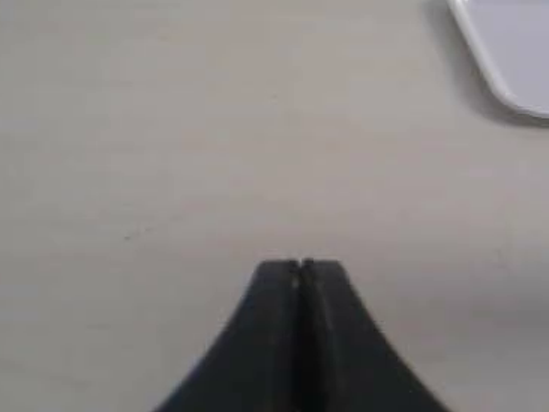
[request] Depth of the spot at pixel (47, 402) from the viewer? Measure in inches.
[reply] 12.0 in
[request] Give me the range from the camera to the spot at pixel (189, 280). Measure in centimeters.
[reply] 35.3 cm
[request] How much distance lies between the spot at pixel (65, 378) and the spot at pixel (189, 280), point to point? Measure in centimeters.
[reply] 6.9 cm
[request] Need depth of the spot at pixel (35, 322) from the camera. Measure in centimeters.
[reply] 33.2 cm
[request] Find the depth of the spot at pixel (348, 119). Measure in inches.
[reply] 18.0 in
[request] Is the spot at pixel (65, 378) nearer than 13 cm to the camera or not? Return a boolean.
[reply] False
